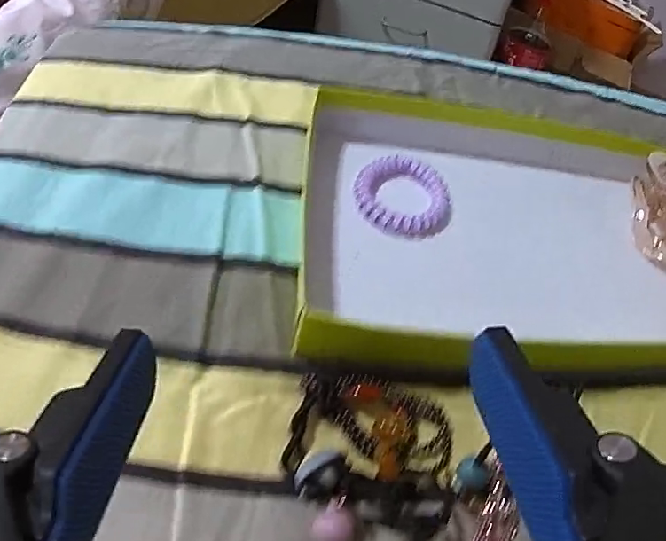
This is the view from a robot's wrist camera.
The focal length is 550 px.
Under 30 cm from the camera, point (638, 376)? Answer yes or no.
Answer: Yes.
Measure the straight-line distance from point (543, 213) to point (638, 376). [centimeters]
Answer: 11.1 cm.
Depth comparison between point (96, 180) and point (531, 18): which is farther?
Answer: Point (531, 18).
What distance separates point (543, 213) from the camera? [centimeters]
Answer: 30.3 cm.
How far off is point (288, 147) from whoever took this picture? [centimeters]
Answer: 30.4 cm.
Which has more distance from the camera: point (49, 442) or point (13, 341)?
Answer: Point (13, 341).
Measure point (49, 442) to point (288, 147), straight line. [centimeters]
Answer: 25.0 cm.
Distance, point (96, 180) to point (13, 341)? [centimeters]
Answer: 10.1 cm.
